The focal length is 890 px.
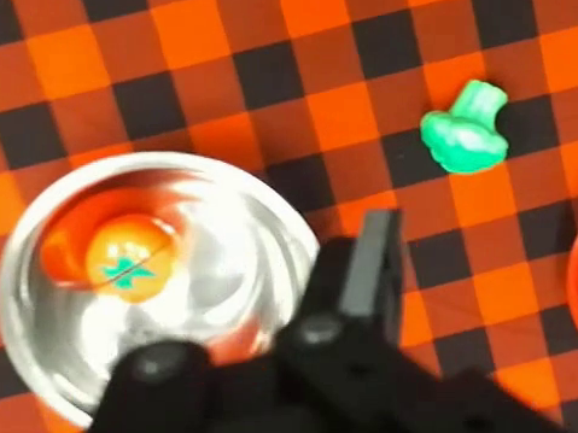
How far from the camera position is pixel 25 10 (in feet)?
1.998

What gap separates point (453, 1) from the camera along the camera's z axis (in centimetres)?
57.1

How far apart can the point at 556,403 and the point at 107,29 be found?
42.2 centimetres

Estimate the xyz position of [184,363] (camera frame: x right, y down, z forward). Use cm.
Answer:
(-1.2, 1.7, 11.3)

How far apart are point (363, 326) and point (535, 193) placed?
513 mm

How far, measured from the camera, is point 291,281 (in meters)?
0.634

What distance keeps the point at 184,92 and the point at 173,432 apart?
0.527 meters

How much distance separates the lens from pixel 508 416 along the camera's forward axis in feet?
0.303

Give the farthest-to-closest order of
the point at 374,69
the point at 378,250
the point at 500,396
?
the point at 374,69 > the point at 378,250 > the point at 500,396

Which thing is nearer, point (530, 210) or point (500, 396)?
point (500, 396)

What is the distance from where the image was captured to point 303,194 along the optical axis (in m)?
0.630

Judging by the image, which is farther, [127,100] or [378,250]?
[127,100]

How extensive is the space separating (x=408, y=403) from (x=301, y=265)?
1.671ft

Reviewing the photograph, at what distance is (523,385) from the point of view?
0.665 m

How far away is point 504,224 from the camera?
0.619m

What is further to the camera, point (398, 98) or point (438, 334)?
point (438, 334)

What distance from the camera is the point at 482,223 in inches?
24.42

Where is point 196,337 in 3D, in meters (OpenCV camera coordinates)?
(-0.061, 0.083, 0.651)

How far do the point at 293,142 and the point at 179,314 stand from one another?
145 mm

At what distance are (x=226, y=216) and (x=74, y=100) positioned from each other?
125 millimetres

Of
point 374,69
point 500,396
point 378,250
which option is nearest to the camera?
point 500,396

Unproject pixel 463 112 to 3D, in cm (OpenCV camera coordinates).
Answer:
(11.5, -6.8, 57.7)

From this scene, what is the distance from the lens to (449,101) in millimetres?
594
